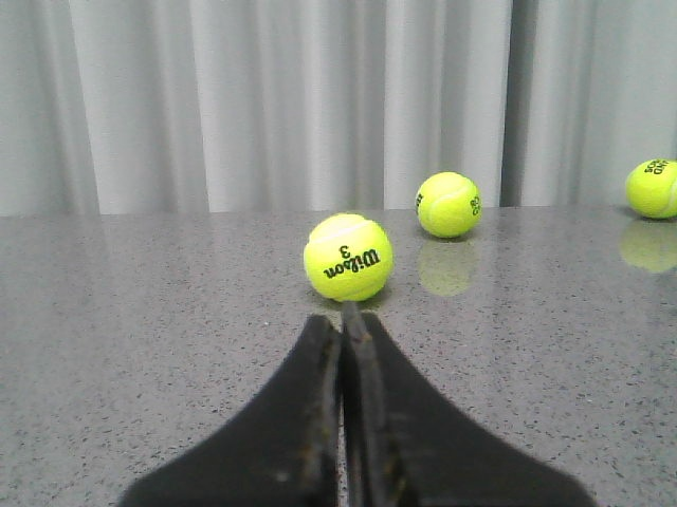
Measured in 3D, the distance from pixel column 236, row 198 to pixel column 522, row 392 is 484 millimetres.
The depth of pixel column 204, row 301 is 415 millimetres.
The distance from the camera to pixel column 125, row 61 is 643 millimetres.
From the viewpoint of this photo, pixel column 569, row 273 is 448 millimetres away.
The real-world distance between pixel column 204, row 301 and pixel column 125, row 61 is approximately 382 millimetres.
The distance from the camera to pixel column 300, row 294 is 422 millimetres.
